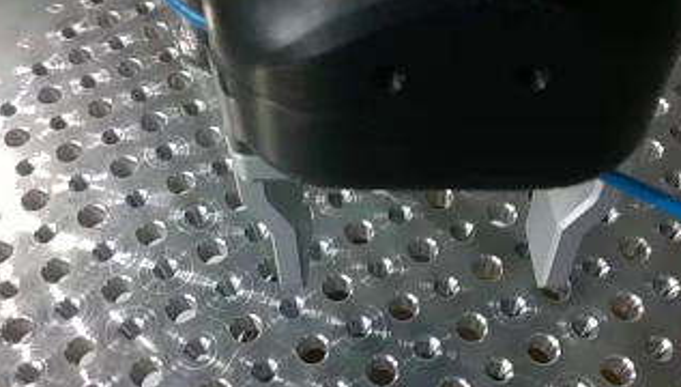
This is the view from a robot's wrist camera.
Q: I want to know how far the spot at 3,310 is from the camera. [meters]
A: 0.191 meters.
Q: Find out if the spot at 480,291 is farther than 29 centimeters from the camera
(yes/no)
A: No.
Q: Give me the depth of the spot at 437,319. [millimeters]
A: 182 millimeters.
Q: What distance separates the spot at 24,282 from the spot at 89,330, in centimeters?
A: 2.7 centimeters.
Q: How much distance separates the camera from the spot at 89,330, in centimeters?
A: 18.6 centimeters.
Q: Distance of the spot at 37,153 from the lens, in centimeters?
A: 22.3 centimeters.
